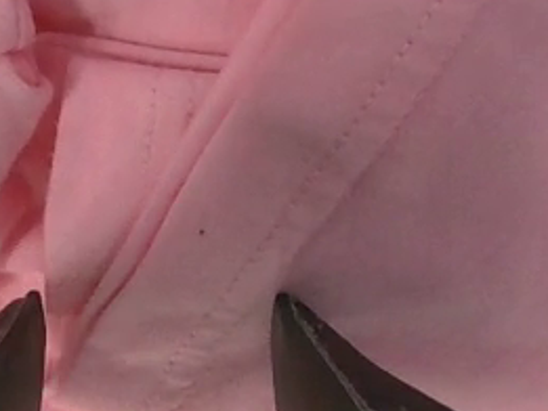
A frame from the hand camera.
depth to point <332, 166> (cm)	14.3
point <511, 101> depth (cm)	13.9
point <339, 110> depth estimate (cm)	14.2
